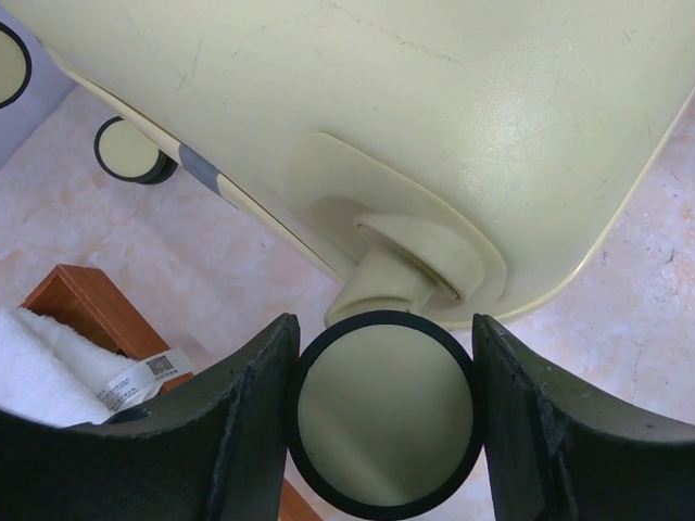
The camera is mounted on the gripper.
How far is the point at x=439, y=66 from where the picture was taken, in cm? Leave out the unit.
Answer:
14.1
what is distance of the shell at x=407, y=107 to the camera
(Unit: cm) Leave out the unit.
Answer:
14.3
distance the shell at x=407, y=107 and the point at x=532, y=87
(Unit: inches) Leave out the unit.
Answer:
1.5
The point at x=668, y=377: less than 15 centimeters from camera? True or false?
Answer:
false
